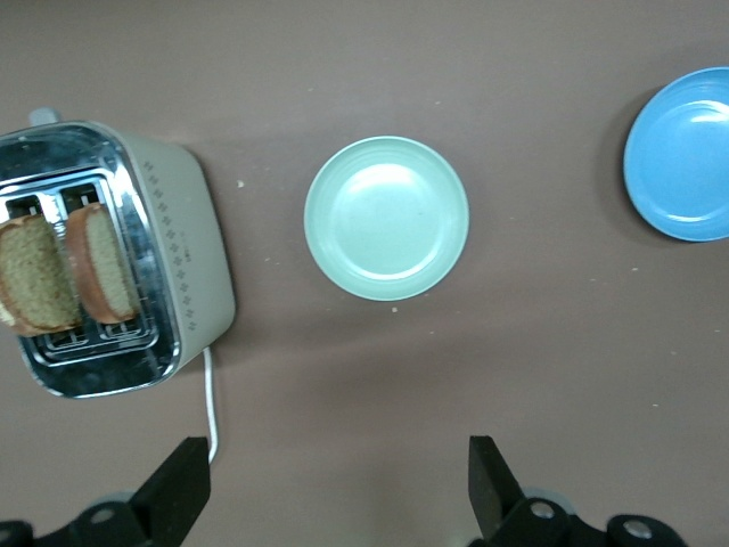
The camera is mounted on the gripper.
How many cm is the toaster from the camera along each axis? The axes are x right, y down, z forward; give signed x, y, z.
(-26.6, -9.7, 37.7)

